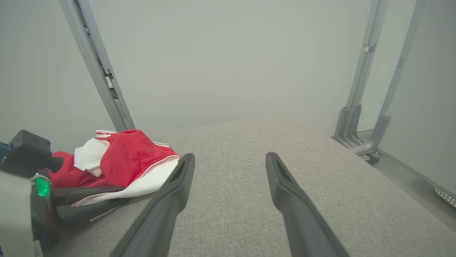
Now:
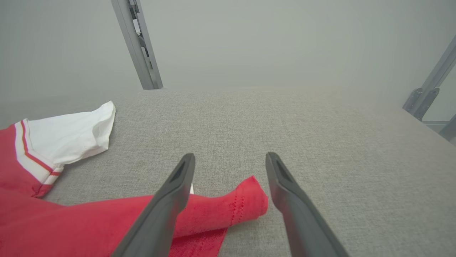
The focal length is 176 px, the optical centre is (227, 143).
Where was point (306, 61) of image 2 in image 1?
[252, 97]
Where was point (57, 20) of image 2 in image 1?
[39, 84]
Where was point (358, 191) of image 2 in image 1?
[260, 181]
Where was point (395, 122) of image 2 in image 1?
[299, 136]
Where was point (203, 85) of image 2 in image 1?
[171, 125]
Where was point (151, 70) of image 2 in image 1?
[125, 118]
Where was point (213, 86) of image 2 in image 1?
[180, 125]
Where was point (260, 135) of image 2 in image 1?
[203, 157]
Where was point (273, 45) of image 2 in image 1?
[223, 89]
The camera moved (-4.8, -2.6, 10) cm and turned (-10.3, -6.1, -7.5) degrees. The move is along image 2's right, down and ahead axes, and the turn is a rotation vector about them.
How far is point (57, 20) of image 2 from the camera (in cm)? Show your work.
In image 1: (39, 84)
Lens distortion: too large to triangulate
Estimated depth: about 47.4 cm
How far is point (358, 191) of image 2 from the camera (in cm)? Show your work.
In image 1: (260, 181)
Lens distortion: small
With the camera's turn undone = (260, 181) rotated by (10.3, 6.1, 7.5) degrees = (276, 155)
Shift in x = 276 - 358 = -82 px
Pixels from centre = 276 - 227 = 49 px
Depth = (focal length * move right - pixels from centre * move ahead) / shift = (176 * (-4.8) - 49 * 10) / (-82) = (-844.8 - 490) / (-82) = -1334.8 / (-82) = 16.3 cm
